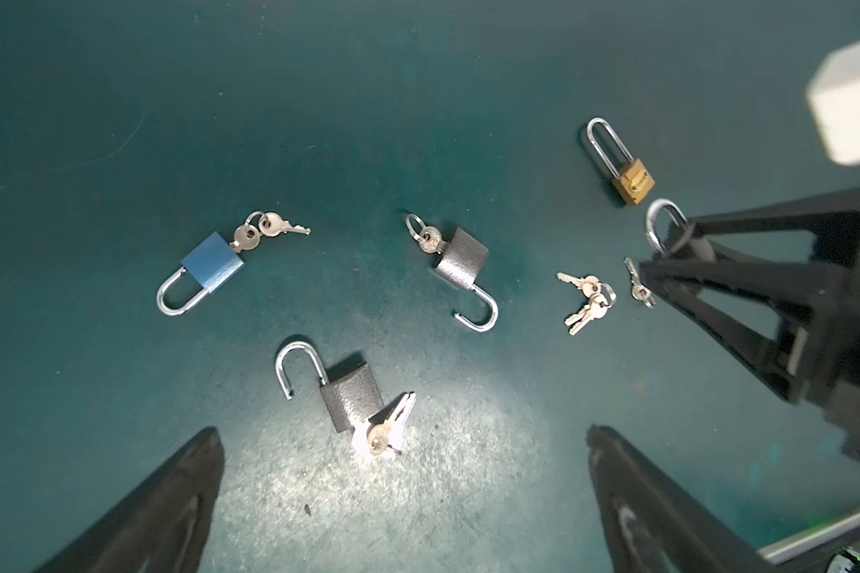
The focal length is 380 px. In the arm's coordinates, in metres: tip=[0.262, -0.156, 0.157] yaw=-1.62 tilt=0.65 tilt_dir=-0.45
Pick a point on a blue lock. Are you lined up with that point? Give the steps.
Blue lock: at (212, 264)
Going straight down, the gripper lands at: (331, 355)
Error right in the picture ~ -0.068 m
Error up in the picture ~ 0.052 m
Picture right, in the arm's axes = (cos(yaw), sin(yaw)) = (cos(-1.62), sin(-1.62)) = (-0.049, -0.999)
Picture up, in the arm's axes = (-sin(yaw), cos(yaw)) = (0.999, -0.049)
Move = error right * picture right + error up * picture up = -0.068 * (-0.049, -0.999) + 0.052 * (0.999, -0.049) = (0.055, 0.065) m
Target = tip + move = (0.262, -0.156) + (0.055, 0.065) = (0.317, -0.091) m
Distance to move = sqrt(0.055**2 + 0.065**2) = 0.085 m
Lined up (within 0.02 m)? 0.085 >= 0.02, so no
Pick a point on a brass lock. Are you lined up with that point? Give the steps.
Brass lock: at (633, 182)
Going straight down, the gripper lands at: (331, 355)
Error right in the picture ~ 0.240 m
Error up in the picture ~ 0.116 m
Picture right, in the arm's axes = (cos(yaw), sin(yaw)) = (cos(-1.62), sin(-1.62)) = (-0.049, -0.999)
Picture up, in the arm's axes = (-sin(yaw), cos(yaw)) = (0.999, -0.049)
Move = error right * picture right + error up * picture up = 0.240 * (-0.049, -0.999) + 0.116 * (0.999, -0.049) = (0.104, -0.245) m
Target = tip + move = (0.262, -0.156) + (0.104, -0.245) = (0.366, -0.401) m
Distance to move = sqrt(0.104**2 + (-0.245)**2) = 0.266 m
Lined up (within 0.02 m)? 0.266 >= 0.02, so no
